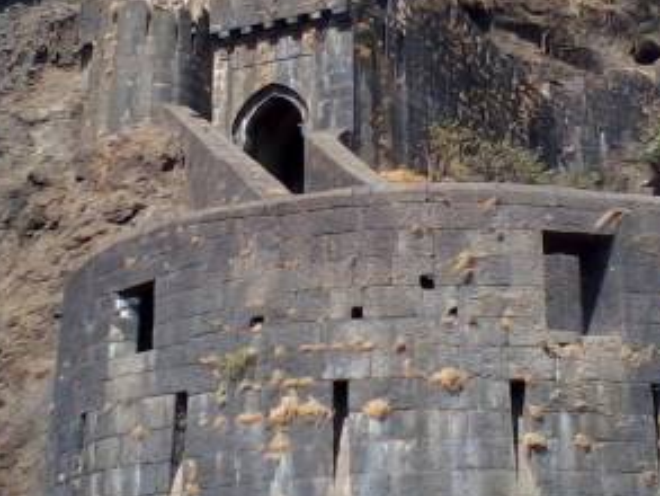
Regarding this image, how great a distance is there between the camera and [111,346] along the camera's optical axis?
15.9m

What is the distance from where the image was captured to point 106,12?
2473 cm

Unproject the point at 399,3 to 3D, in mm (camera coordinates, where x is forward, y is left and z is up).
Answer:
(25230, -1132, 3956)

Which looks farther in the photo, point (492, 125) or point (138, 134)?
point (492, 125)

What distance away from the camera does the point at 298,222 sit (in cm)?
1486

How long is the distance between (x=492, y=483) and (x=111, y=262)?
4949mm

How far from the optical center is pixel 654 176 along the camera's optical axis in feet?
106

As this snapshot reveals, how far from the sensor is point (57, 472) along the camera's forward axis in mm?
16256

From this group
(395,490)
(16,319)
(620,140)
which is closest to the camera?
(395,490)

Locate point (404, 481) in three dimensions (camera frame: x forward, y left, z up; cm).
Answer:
(1375, -64, -202)

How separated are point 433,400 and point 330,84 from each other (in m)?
10.5

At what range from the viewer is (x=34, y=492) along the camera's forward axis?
18490 mm

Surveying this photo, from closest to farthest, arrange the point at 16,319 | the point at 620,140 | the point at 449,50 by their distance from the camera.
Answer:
the point at 16,319, the point at 449,50, the point at 620,140

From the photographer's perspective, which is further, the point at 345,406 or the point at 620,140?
the point at 620,140

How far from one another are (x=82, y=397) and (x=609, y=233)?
220 inches

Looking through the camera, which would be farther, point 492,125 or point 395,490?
point 492,125

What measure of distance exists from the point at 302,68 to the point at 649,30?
19048mm

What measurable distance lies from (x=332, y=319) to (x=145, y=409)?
2.17m

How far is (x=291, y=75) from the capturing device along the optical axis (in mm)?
24013

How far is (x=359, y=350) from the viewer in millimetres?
14236

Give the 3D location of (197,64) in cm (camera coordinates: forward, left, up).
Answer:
(2407, 206, 284)

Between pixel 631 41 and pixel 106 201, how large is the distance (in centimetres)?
2078

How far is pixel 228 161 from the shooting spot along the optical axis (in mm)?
20440
